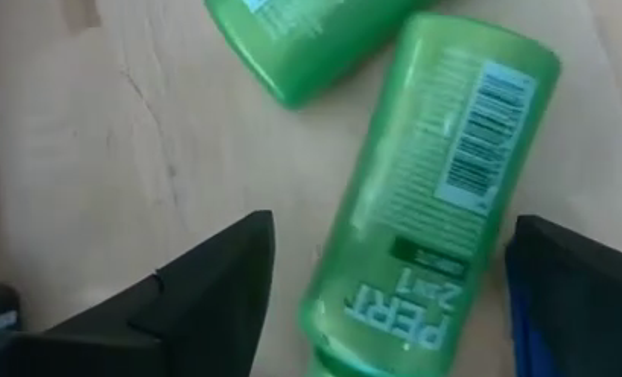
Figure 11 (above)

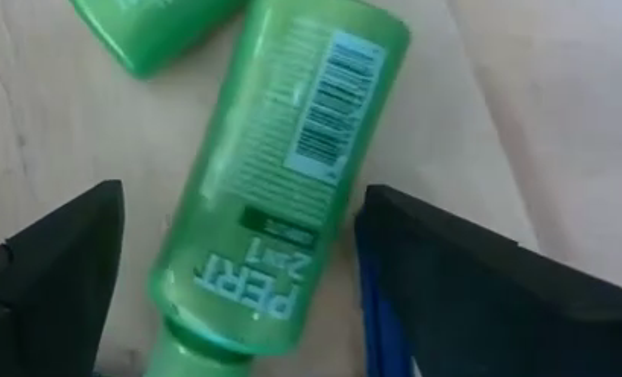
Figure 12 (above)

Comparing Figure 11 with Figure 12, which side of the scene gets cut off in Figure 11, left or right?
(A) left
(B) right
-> B
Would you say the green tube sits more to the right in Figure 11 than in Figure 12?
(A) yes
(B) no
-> A
